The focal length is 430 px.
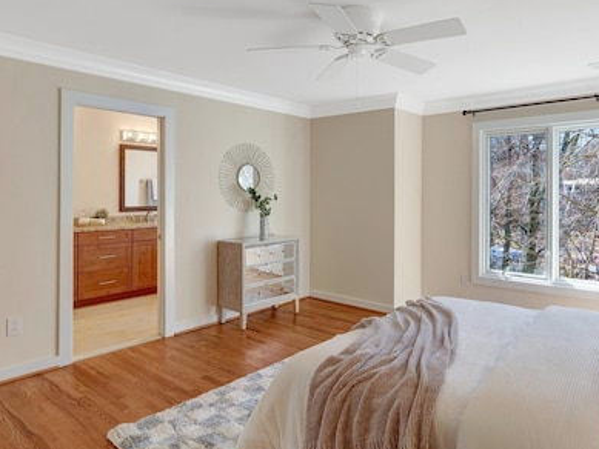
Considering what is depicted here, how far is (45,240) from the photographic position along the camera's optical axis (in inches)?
136

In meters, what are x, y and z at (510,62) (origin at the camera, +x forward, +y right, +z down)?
(3.22, 1.72, -1.32)

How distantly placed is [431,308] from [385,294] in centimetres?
219

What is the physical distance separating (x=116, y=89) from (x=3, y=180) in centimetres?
111

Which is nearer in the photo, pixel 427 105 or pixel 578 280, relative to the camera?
pixel 578 280

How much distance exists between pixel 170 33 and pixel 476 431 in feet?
9.45

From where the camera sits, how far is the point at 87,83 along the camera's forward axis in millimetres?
3564

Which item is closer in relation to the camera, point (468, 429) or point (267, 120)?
point (468, 429)

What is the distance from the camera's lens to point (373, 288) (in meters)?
4.87

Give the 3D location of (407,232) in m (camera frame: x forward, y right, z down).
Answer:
(4.83, 1.27, 0.09)

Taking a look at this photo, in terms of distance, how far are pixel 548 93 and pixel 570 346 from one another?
10.2 feet

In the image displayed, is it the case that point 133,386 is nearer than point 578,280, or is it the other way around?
point 133,386

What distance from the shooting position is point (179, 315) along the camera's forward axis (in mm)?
4270

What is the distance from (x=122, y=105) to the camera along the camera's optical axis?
3.76 metres

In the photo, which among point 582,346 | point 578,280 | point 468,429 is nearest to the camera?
point 468,429

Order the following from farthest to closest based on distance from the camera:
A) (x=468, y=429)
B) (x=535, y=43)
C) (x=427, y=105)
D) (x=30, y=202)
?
(x=427, y=105) > (x=30, y=202) > (x=535, y=43) > (x=468, y=429)

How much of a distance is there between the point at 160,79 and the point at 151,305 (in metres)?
2.69

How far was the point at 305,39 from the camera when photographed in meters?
2.90

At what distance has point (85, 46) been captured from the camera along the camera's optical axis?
10.7 feet

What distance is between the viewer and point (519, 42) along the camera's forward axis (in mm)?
2769

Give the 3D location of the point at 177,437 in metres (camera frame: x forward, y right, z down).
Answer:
(2.47, -0.64, 1.14)

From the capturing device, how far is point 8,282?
3305 millimetres

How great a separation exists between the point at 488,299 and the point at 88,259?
4572mm
